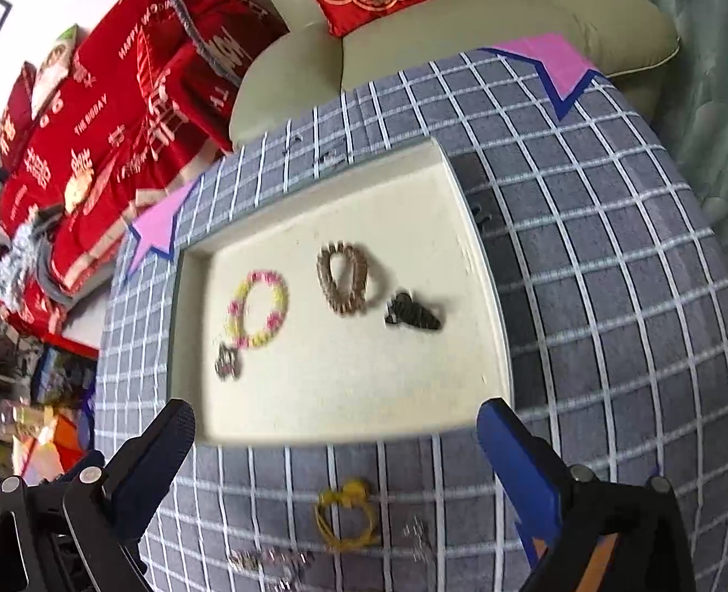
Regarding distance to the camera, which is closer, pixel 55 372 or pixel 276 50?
pixel 55 372

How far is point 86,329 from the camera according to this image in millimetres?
1556

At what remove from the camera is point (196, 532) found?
0.792 ft

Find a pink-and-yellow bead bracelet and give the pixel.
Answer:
(259, 309)

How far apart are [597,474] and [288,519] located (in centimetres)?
22.5

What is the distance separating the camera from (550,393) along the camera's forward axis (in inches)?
7.08

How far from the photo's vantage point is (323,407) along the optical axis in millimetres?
235

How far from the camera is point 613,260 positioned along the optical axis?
0.19 meters

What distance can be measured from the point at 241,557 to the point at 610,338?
339 mm

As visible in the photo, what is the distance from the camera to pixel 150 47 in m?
0.61

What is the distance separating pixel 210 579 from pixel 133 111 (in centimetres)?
161.2

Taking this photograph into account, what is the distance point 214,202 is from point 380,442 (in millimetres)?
347

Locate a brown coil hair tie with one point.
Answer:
(344, 277)

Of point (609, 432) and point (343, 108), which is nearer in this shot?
point (609, 432)

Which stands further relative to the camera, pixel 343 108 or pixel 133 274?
pixel 133 274

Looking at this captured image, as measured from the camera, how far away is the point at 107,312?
436mm

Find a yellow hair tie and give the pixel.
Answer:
[346,519]

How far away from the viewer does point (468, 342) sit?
0.691ft

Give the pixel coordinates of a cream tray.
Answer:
(474,239)

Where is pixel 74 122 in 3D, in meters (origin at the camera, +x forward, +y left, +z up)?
(1.007, 1.379, 0.879)

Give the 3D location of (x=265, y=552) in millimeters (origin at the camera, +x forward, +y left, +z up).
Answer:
(211, 77, -214)
